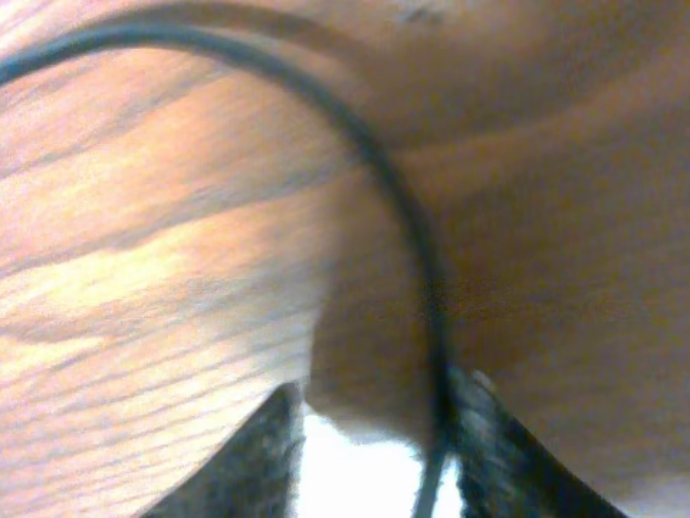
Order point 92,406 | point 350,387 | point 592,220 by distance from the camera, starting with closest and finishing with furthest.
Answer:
point 592,220, point 350,387, point 92,406

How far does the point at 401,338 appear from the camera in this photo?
0.095 m

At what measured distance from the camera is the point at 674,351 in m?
0.079

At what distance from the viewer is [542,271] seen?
84mm

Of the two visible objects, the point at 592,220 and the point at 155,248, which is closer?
the point at 592,220

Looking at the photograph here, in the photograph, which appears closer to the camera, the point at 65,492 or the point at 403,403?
the point at 403,403

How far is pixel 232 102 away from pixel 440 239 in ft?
0.170

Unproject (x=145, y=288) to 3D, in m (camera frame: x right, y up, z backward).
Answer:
(-0.047, -0.007, -0.113)

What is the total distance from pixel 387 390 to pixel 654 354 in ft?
0.167

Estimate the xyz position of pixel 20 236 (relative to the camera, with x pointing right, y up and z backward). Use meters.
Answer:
(-0.083, 0.006, -0.124)

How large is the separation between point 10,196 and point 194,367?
6.5 centimetres

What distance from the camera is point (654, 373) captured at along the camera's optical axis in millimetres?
80

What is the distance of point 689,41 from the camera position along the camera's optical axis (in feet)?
0.234

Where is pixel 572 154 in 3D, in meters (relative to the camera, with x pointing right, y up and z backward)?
(0.040, 0.018, -0.079)

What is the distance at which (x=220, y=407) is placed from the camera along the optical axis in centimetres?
11.2

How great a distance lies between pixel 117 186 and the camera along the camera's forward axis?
0.366 ft

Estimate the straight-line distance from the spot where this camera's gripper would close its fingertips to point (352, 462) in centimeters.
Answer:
1.4

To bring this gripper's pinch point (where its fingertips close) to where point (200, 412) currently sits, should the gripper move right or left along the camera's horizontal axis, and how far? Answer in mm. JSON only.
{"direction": "left", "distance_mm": 40}

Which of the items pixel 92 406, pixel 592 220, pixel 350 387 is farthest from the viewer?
pixel 92 406

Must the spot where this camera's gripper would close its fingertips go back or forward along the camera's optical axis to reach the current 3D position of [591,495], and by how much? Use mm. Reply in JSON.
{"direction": "back", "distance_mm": 41}

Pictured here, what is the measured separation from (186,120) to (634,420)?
0.355 ft

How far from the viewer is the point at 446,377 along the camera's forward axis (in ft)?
0.305

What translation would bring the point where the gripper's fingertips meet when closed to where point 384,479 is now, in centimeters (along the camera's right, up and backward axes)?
(0.4, -1.4, -0.6)

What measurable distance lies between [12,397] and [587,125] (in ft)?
0.519

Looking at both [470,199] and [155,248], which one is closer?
[470,199]

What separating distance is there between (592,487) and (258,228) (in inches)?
3.33

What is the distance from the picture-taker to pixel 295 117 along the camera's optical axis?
0.095 m
